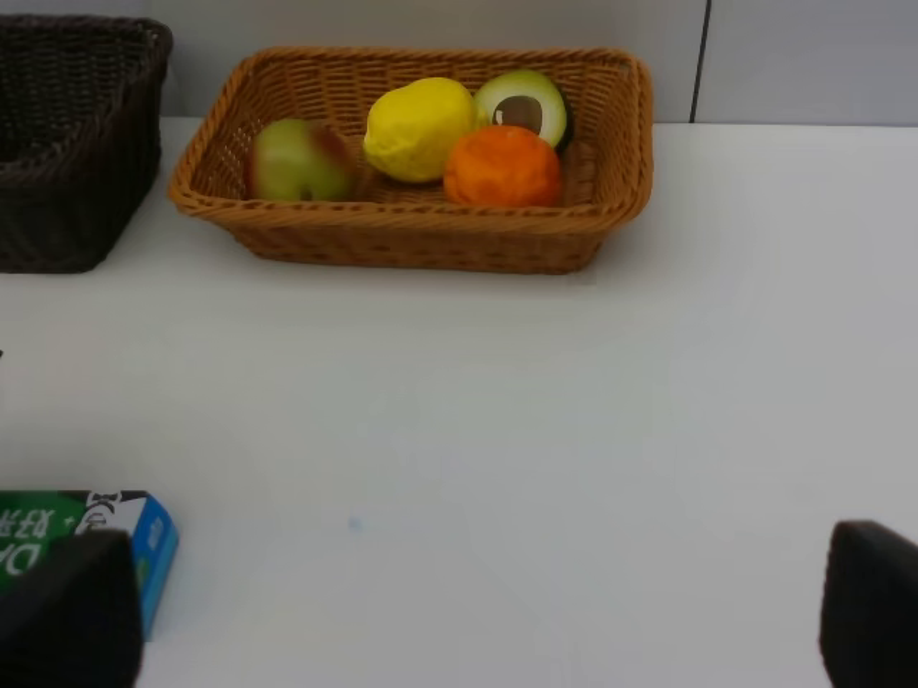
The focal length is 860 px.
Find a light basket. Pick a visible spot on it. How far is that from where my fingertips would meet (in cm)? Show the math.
Where the fingertips would meet: pixel (490, 572), depth ≈ 12.0 cm
Light basket: pixel (431, 238), depth ≈ 52.5 cm
Ahead = object depth − fingertip depth = 52.5 − 12.0 = 40.5 cm
Right of the fingertips ≈ -2.0 cm
Down from the fingertips ≈ -9.9 cm
Distance = √(ahead² + right² + down²) = √(40.5² + (-2.0)² + (-9.9)²) = 41.7 cm
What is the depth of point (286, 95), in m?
0.65
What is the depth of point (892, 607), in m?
0.10
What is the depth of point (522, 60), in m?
0.62
